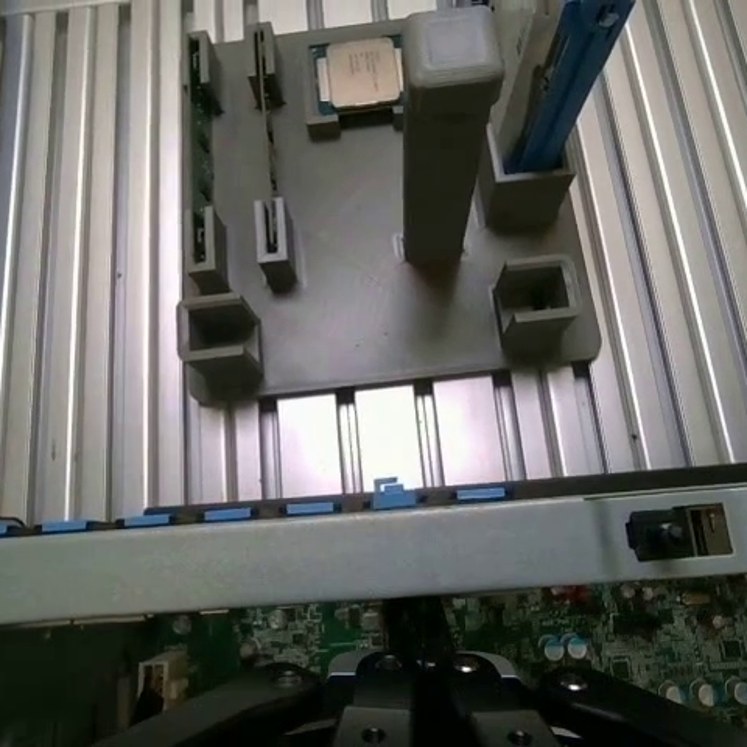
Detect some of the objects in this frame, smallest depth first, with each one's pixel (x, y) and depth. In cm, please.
1. gray rectangular post: [453, 63], 18.3 cm
2. blue plastic tool: [587, 33], 20.9 cm
3. silver metal bar: [467, 427], 30.1 cm
4. silver metal bar: [388, 428], 30.3 cm
5. silver metal bar: [308, 439], 30.4 cm
6. silver metal bar: [58, 464], 30.7 cm
7. silver metal bar: [136, 420], 31.1 cm
8. silver metal bar: [171, 389], 31.5 cm
9. silver metal bar: [97, 391], 31.7 cm
10. CPU processor chip: [360, 73], 33.5 cm

